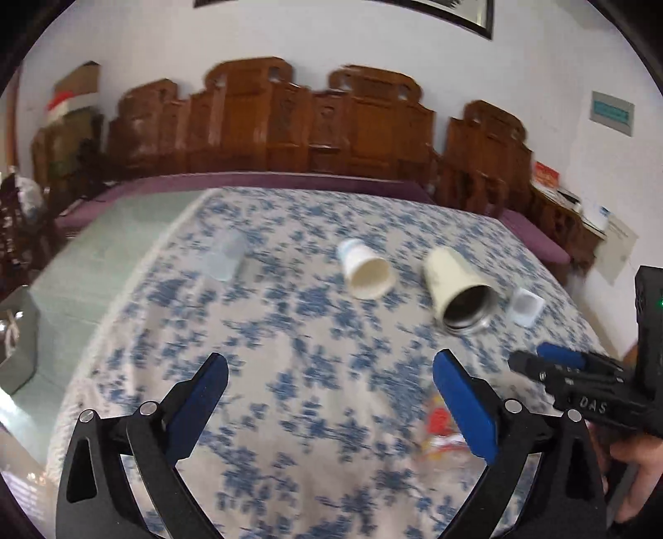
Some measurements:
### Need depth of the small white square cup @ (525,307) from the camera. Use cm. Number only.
35.0

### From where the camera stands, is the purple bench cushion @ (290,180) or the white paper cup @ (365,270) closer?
white paper cup

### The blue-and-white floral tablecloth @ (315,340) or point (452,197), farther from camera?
point (452,197)

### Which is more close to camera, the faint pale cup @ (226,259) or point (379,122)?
faint pale cup @ (226,259)

